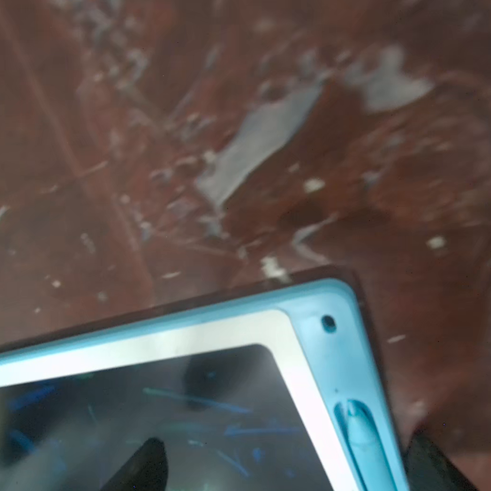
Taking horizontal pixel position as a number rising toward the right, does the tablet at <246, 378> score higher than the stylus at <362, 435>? no
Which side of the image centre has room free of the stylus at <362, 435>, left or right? left
